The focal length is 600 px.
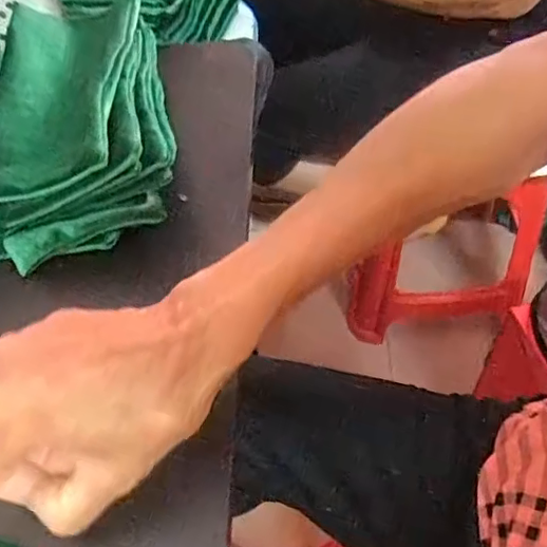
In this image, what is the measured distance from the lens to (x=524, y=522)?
0.371 meters

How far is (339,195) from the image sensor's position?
27.1cm

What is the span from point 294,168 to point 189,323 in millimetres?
710

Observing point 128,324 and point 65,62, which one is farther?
point 65,62

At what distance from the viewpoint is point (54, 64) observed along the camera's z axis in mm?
424

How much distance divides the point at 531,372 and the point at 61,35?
0.686m

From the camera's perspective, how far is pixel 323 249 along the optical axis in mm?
260

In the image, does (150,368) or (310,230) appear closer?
(150,368)

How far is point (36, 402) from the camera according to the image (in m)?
0.225

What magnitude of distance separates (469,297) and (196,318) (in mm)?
931

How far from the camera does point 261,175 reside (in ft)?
3.032

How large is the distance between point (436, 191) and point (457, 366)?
1.016 meters

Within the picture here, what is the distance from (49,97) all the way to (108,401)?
258mm

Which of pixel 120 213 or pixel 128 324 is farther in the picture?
pixel 120 213

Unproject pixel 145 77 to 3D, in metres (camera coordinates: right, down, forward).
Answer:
(-0.085, -0.130, 0.401)

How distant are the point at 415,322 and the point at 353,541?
30.02 inches

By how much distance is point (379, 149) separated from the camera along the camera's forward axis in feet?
0.934

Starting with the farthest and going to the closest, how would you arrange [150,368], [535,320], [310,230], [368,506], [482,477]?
[535,320] > [368,506] > [482,477] > [310,230] > [150,368]

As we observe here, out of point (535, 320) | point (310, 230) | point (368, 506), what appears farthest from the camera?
point (535, 320)

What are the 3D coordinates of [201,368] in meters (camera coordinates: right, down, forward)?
(-0.029, 0.038, 0.242)

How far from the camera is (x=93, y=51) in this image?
453 mm

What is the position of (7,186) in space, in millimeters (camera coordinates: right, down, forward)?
(-153, -50, 350)

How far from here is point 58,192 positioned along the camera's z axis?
0.341 meters
